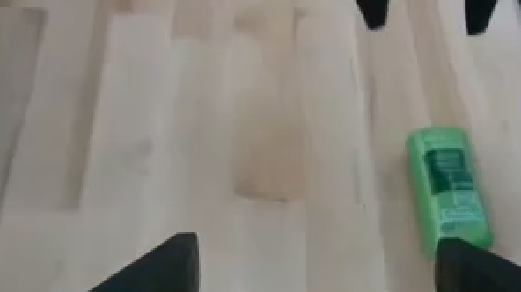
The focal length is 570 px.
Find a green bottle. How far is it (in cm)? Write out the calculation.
Pixel: (447, 197)
Endpoints: (416, 194), (476, 184)
Size in the image = √((476 - 416)² + (194 - 184)²) = 61 px
Physical size ≈ 3.6 cm
Distance from the camera = focal length · physical size / size in the image = 570 · 3.6 / 61 = 33.6 cm
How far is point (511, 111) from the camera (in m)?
0.40
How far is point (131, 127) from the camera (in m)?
0.36
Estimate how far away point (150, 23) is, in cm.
40.4
